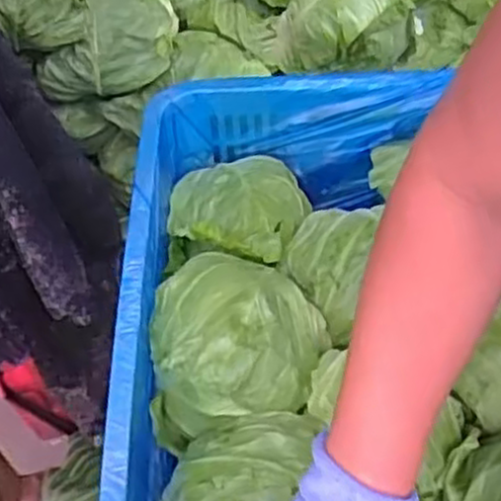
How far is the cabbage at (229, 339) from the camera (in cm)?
67.7
